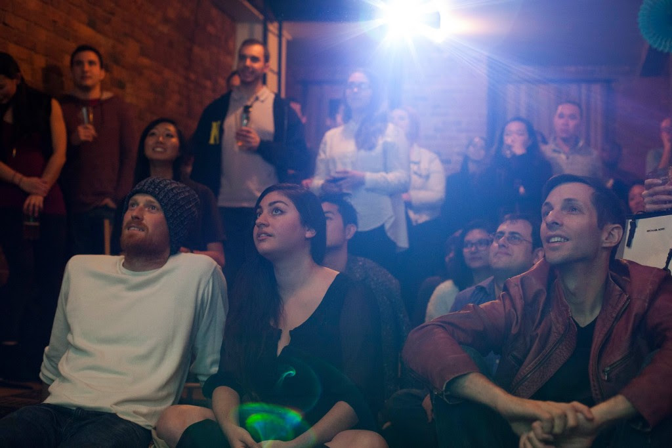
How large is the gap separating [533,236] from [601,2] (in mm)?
5303

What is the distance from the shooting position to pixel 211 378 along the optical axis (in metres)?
2.69

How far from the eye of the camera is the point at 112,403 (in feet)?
8.40

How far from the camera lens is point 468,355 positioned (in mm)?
2266

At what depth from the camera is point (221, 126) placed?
4520 mm

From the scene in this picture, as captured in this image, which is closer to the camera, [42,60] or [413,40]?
[42,60]

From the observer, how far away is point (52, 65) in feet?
16.6

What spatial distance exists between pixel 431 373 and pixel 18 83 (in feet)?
10.7

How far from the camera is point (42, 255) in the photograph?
14.1ft

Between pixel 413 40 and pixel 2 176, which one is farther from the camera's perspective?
pixel 413 40

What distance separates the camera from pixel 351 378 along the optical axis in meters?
2.49

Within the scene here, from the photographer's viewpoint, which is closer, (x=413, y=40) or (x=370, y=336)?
(x=370, y=336)

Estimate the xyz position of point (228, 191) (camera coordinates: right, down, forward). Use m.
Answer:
(-0.65, -0.20, 4.41)

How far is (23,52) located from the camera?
4.76 metres

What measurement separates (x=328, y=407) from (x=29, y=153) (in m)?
2.78

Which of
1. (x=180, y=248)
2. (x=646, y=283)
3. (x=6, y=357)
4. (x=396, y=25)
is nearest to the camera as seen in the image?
(x=646, y=283)

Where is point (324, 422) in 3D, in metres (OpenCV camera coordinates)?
(-0.04, 0.65, 2.39)

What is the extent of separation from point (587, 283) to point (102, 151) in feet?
11.1

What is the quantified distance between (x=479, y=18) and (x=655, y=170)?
6.09 m

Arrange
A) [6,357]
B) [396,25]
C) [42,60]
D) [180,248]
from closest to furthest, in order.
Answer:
[180,248]
[6,357]
[42,60]
[396,25]

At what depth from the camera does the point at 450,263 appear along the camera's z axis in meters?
4.26

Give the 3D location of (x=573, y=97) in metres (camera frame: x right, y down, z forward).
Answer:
(3.08, -1.64, 9.41)

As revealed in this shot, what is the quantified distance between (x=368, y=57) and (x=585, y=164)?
527cm
